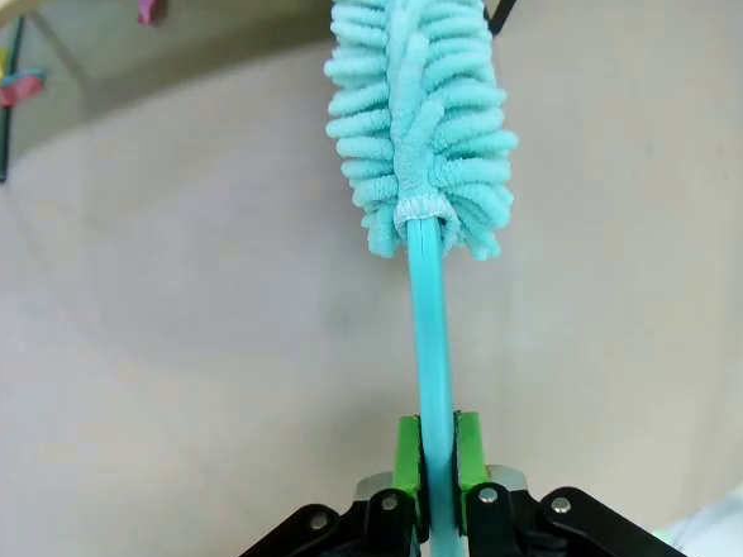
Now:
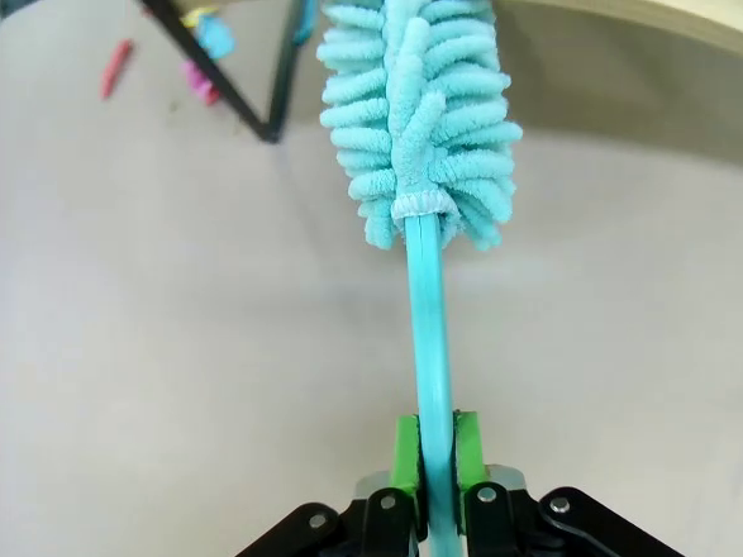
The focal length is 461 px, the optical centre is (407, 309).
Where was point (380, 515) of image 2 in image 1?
on the gripper
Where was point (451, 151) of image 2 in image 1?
moved
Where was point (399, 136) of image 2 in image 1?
moved
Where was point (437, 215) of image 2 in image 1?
moved
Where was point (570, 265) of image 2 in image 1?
[214, 183]
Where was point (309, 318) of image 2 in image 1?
[37, 299]
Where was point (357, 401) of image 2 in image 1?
[80, 357]
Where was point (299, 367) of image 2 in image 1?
[40, 341]
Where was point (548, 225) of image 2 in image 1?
[189, 156]
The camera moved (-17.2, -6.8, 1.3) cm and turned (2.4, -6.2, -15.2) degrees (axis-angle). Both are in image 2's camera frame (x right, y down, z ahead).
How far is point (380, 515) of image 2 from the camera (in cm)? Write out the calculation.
Match in image 1: it moves with the camera, so can't triangulate
Depth by eye ≈ 10.0 cm
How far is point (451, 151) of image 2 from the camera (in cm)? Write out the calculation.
Match in image 1: it moved, so can't triangulate
Depth by eye ≈ 12.8 cm
